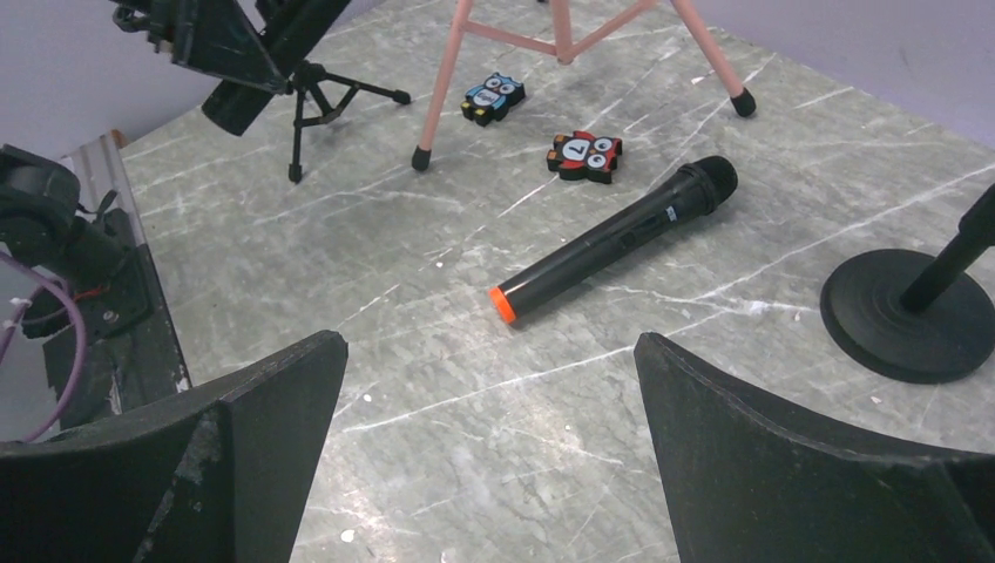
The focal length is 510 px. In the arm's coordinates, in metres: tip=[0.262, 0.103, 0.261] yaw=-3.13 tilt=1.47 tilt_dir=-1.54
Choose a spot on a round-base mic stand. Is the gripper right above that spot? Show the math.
Round-base mic stand: at (906, 307)
Spot straight below the gripper: (568, 506)
Error right in the picture ≈ 0.257 m
Error up in the picture ≈ 0.123 m
Picture right, in the arm's axes = (cos(yaw), sin(yaw)) = (cos(-3.13), sin(-3.13)) = (-1.000, -0.012)
Picture up, in the arm's axes = (-sin(yaw), cos(yaw)) = (0.012, -1.000)
Move = error right × picture right + error up × picture up = 0.257 × (-1.000, -0.012) + 0.123 × (0.012, -1.000) = (-0.256, -0.126) m
Target = tip + move = (0.262, 0.103) + (-0.256, -0.126) = (0.006, -0.023) m
Length of the move = √((-0.256)² + (-0.126)²) = 0.285 m
Lined up (within 0.02 m)? 0.285 ≥ 0.02, so no
